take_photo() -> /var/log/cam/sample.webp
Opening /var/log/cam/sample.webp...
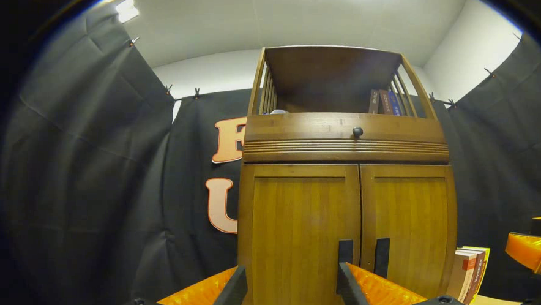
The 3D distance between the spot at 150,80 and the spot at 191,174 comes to 28.3in.
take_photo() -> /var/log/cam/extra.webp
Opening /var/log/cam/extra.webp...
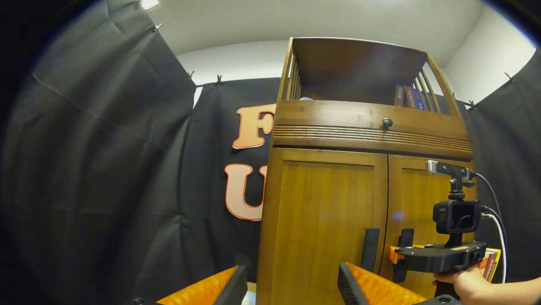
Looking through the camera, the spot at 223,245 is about 37.0in away.
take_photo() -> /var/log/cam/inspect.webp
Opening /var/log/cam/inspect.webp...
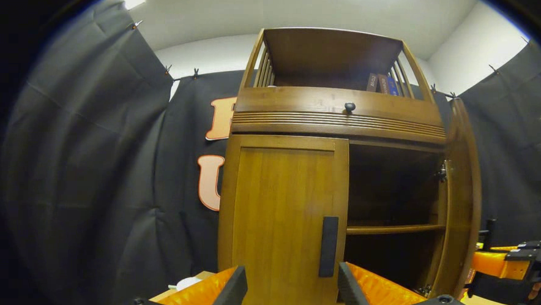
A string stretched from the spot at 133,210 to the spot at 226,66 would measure 51.2in.
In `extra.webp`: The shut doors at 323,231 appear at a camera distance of 14.9in.
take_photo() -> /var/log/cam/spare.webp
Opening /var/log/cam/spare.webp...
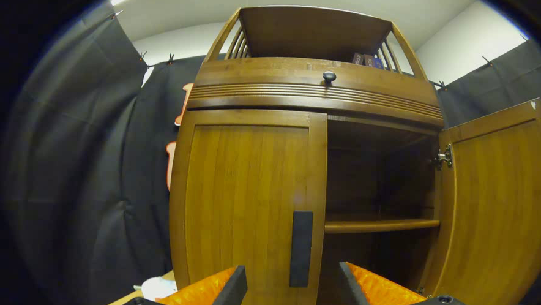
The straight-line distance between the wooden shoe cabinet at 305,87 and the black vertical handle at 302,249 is 12.9in.
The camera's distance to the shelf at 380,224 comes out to 11.2in.
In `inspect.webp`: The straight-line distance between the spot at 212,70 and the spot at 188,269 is 62.0in.
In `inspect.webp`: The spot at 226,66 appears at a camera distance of 55.4in.
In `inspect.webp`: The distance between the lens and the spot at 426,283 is 10.6in.
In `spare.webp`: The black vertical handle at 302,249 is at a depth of 10.4in.
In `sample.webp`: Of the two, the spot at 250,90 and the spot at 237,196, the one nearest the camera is the spot at 237,196.
